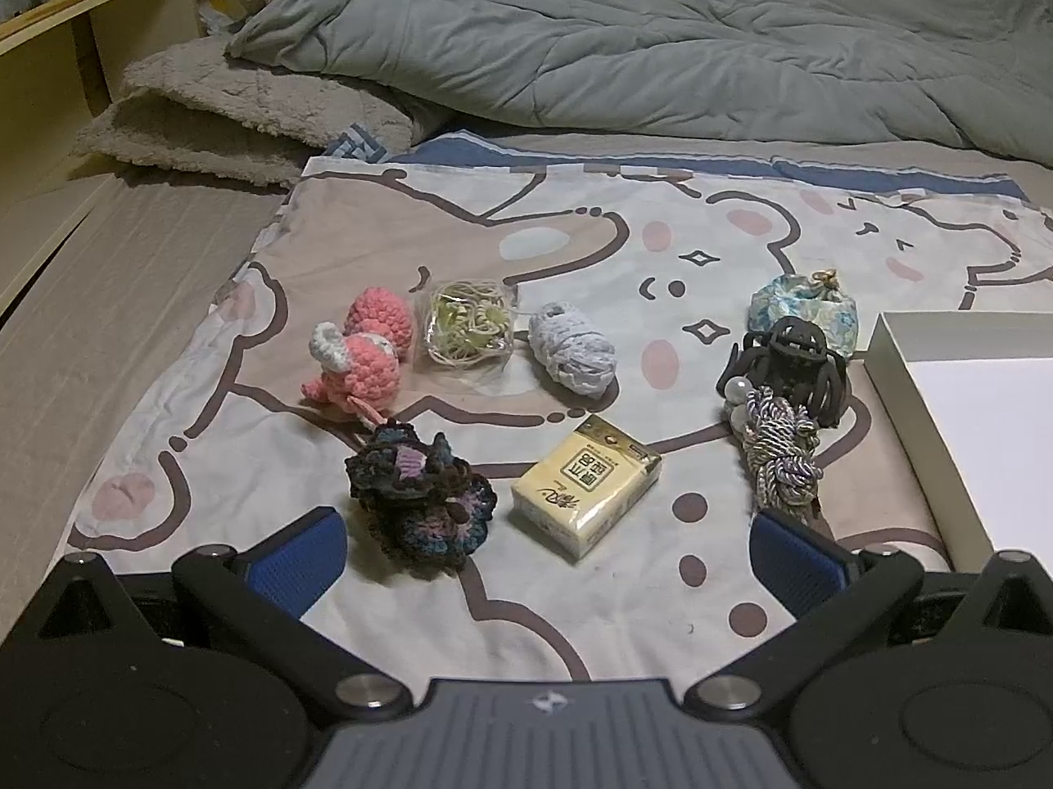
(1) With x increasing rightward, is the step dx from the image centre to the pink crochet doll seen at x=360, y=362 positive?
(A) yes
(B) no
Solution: B
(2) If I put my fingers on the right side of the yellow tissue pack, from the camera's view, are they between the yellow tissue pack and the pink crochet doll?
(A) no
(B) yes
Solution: A
